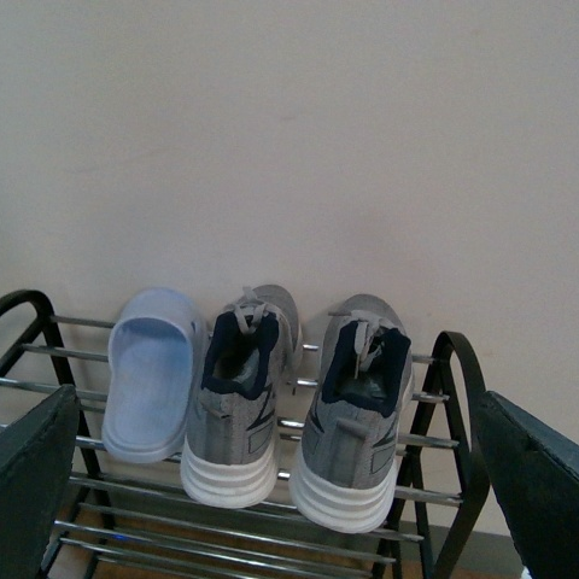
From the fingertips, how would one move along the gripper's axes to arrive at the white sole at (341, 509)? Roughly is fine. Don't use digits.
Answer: seven centimetres to the right, twenty-five centimetres down, sixteen centimetres forward
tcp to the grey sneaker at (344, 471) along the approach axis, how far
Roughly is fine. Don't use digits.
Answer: seventeen centimetres
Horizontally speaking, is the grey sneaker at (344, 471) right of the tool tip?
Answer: yes
